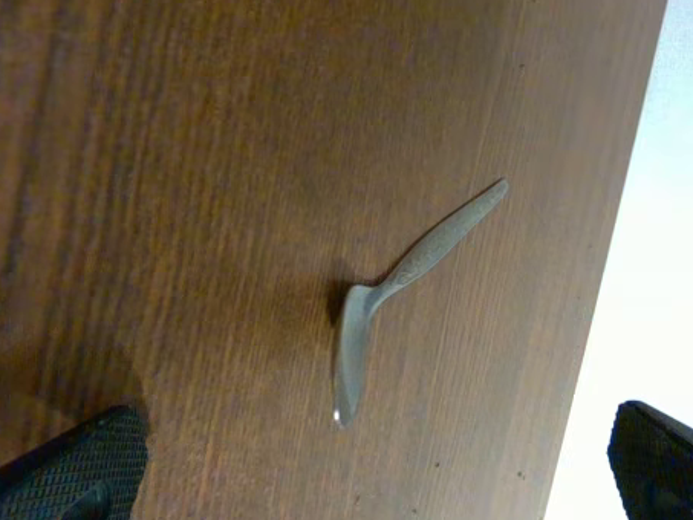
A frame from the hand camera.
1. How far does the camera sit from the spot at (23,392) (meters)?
0.086 meters.
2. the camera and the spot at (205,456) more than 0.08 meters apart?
Yes.
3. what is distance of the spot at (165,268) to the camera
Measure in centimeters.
10.0 centimeters.
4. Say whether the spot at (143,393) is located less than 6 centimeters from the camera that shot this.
No.
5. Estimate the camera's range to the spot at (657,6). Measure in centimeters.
32.3 centimeters.
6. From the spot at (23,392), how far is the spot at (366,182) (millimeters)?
91 millimeters.
